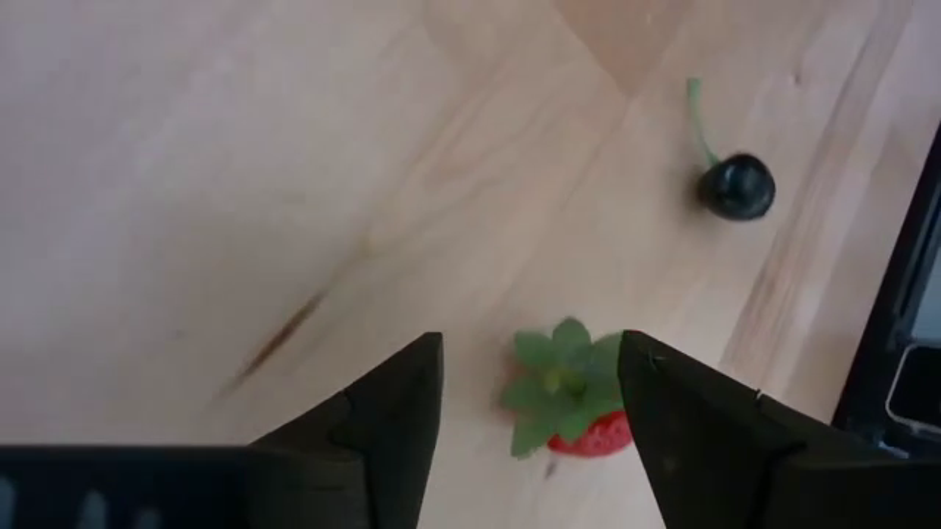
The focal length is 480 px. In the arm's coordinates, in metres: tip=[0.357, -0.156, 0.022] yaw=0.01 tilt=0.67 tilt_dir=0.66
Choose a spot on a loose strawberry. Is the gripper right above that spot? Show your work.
Loose strawberry: at (572, 400)
Where the gripper would land: (467, 343)
Offset right in the picture ≈ 0.020 m
Offset up in the picture ≈ -0.014 m
Picture right, in the arm's axes = (cos(yaw), sin(yaw)) = (cos(0.01), sin(0.01)) = (1.000, 0.010)
Picture up, in the arm's axes = (-sin(yaw), cos(yaw)) = (-0.010, 1.000)
Move = offset right × picture right + offset up × picture up = 0.020 × (1.000, 0.010) + (-0.014) × (-0.010, 1.000) = (0.020, -0.014) m
New position = tip + move = (0.357, -0.156) + (0.020, -0.014) = (0.377, -0.170) m
Length of the move = √(0.020² + (-0.014)²) = 0.024 m
Lined up (within 0.02 m)? 0.024 ≥ 0.02, so no
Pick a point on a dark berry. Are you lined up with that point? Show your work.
Dark berry: at (735, 187)
Where the gripper would land: (467, 343)
Offset right in the picture ≈ 0.092 m
Offset up in the picture ≈ 0.049 m
Picture right, in the arm's axes = (cos(yaw), sin(yaw)) = (cos(0.01), sin(0.01)) = (1.000, 0.010)
Picture up, in the arm's axes = (-sin(yaw), cos(yaw)) = (-0.010, 1.000)
Move = offset right × picture right + offset up × picture up = 0.092 × (1.000, 0.010) + 0.049 × (-0.010, 1.000) = (0.092, 0.050) m
New position = tip + move = (0.357, -0.156) + (0.092, 0.050) = (0.449, -0.106) m
Length of the move = √(0.092² + 0.050²) = 0.105 m
Lined up (within 0.02 m)? 0.105 ≥ 0.02, so no
